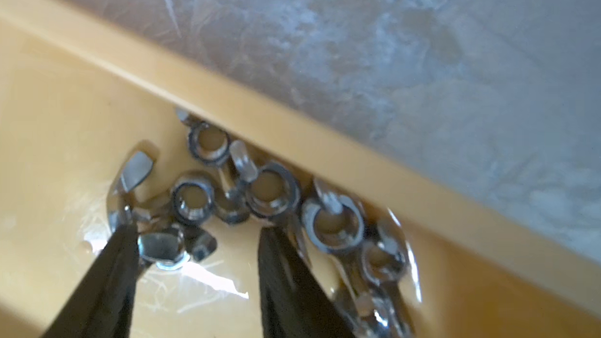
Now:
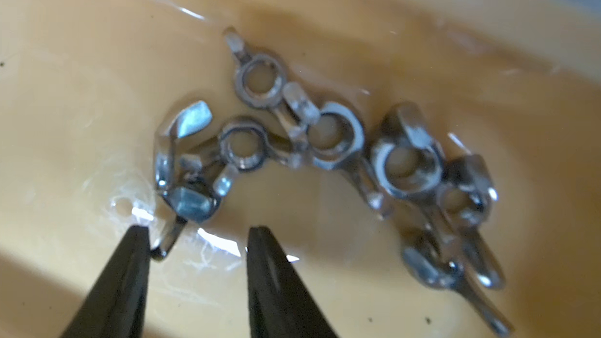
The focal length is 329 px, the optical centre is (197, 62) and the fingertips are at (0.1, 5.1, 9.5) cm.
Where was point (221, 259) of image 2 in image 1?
[173, 302]
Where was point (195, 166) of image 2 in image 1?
[145, 219]
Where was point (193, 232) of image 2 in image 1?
[149, 274]
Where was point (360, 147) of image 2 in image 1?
[293, 204]
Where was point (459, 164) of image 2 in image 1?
[378, 224]
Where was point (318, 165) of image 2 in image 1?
[256, 219]
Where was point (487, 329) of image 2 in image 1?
out of view
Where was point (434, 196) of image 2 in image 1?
[360, 250]
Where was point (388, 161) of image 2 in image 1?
[317, 218]
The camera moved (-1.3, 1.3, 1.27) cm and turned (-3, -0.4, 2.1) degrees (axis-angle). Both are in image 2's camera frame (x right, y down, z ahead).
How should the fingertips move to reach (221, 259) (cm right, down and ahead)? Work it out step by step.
In image 1: (173, 302)
Lens distortion: small
With the camera's turn undone = (173, 302) rotated by (3, 0.4, -2.1) degrees = (184, 277)
Parallax in x = 184 - 221 = -37 px
Pixels from centre = 184 - 197 = -13 px
Depth = (focal length * move right - pixels from centre * move ahead) / parallax = (329 * (-1.3) - (-13) * 1.27) / (-37) = (-427.7 - (-16.51)) / (-37) = -411.19 / (-37) = 11.1 cm
Right of the camera: about 0.8 cm
Down from the camera: about 6.2 cm
From the fingertips = (right, down, depth) - fingertips = (0.8, 6.2, 11.1) - (0.1, 5.1, 9.5) = (0.7, 1.1, 1.6) cm
Would closing now pinch that exact spot? maybe
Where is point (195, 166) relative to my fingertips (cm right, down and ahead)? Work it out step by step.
In image 1: (145, 219)
Lens distortion: small
With the camera's turn undone = (145, 219) rotated by (3, 0.4, -2.1) degrees = (154, 200)
Parallax in x = 154 - 195 = -41 px
Pixels from centre = 154 - 197 = -43 px
Depth = (focal length * move right - pixels from centre * move ahead) / parallax = (329 * (-1.3) - (-43) * 1.27) / (-41) = (-427.7 - (-54.61)) / (-41) = -373.09 / (-41) = 9.1 cm
Right of the camera: about -0.1 cm
Down from the camera: about 2.7 cm
From the fingertips = (right, down, depth) - fingertips = (-0.1, 2.7, 9.1) - (0.1, 5.1, 9.5) = (-0.2, -2.4, -0.4) cm
Would closing now pinch that exact spot? no
